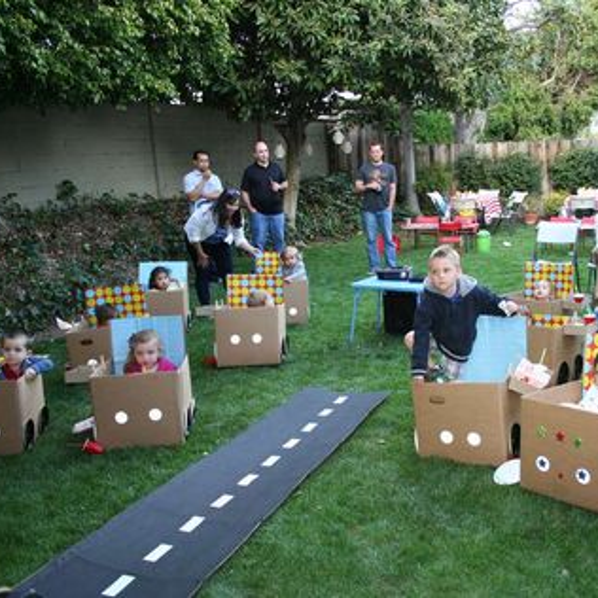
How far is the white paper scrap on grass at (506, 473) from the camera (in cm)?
410.0
